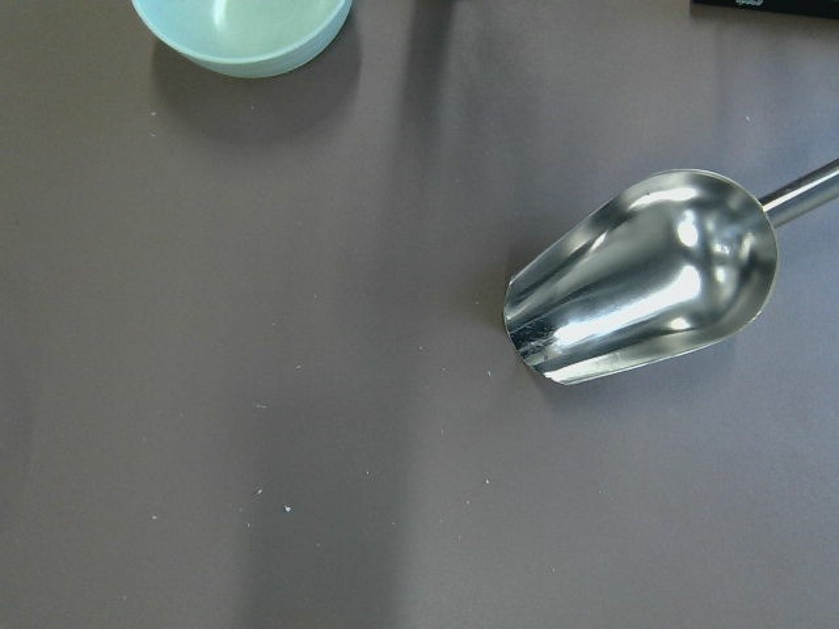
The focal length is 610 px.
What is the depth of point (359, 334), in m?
0.368
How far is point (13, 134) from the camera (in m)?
0.393
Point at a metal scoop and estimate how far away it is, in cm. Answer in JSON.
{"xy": [669, 269], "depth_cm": 33.6}
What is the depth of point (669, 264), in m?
0.335
